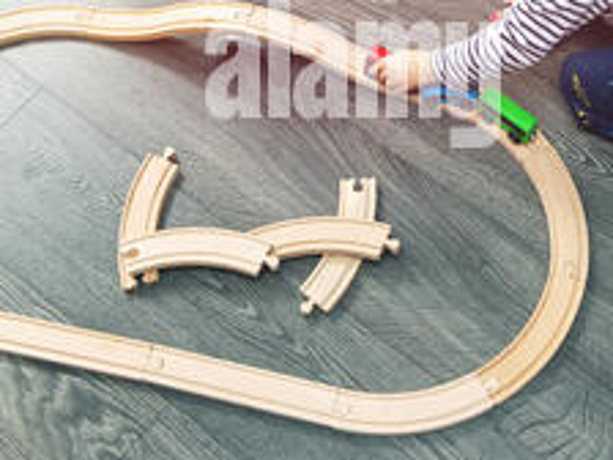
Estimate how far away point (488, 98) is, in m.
1.371
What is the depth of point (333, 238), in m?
1.306
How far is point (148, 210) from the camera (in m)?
1.353
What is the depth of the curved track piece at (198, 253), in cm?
129.6
